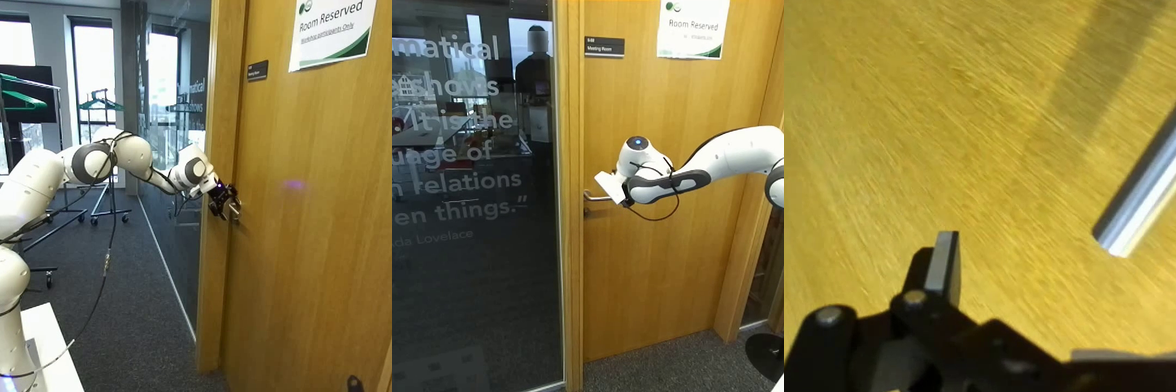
<question>what is distance of the surface at (944,3) to the camera
In centimeters, please.</question>
<answer>37.5 centimeters from the camera.</answer>
<question>Has the surface at (852,121) got more than 120 centimeters of space between it and the camera? Write 1 for yes and 0 for no.</question>
<answer>0</answer>
<question>Is the surface at (852,236) at less than 20 centimeters from the camera? Write 1 for yes and 0 for no.</question>
<answer>0</answer>
<question>Which is the closer of the two, the surface at (864,112) or the surface at (1153,276)?</question>
<answer>That would be the surface at (1153,276).</answer>
